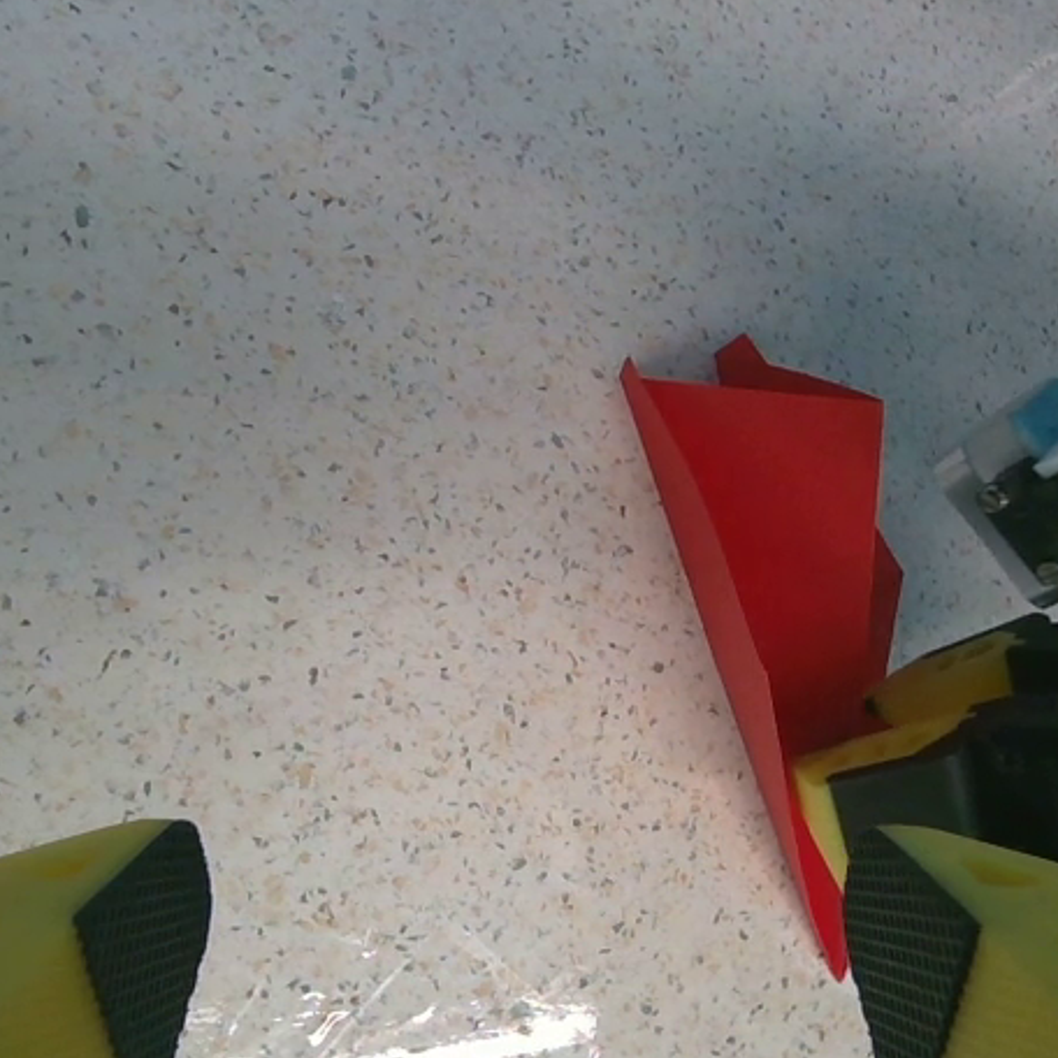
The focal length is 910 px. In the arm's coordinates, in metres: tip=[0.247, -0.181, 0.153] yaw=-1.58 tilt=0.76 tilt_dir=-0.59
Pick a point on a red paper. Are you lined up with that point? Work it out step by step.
Red paper: pixel (762, 458)
Spot straight below the gripper: (253, 751)
Error right in the image ≈ 0.130 m
Error up in the image ≈ 0.079 m
Image right, in the arm's axes = (cos(yaw), sin(yaw)) = (cos(-1.58), sin(-1.58)) = (-0.009, -1.000)
Image up, in the arm's axes = (-sin(yaw), cos(yaw)) = (1.000, -0.009)
Move = error right · image right + error up · image up = 0.130 · (-0.009, -1.000) + 0.079 · (1.000, -0.009) = (0.078, -0.131) m
Target = tip + move = (0.247, -0.181) + (0.078, -0.131) = (0.325, -0.312) m
Distance to move = √(0.078² + (-0.131)²) = 0.152 m
Lined up (within 0.02 m)? 0.152 ≥ 0.02, so no
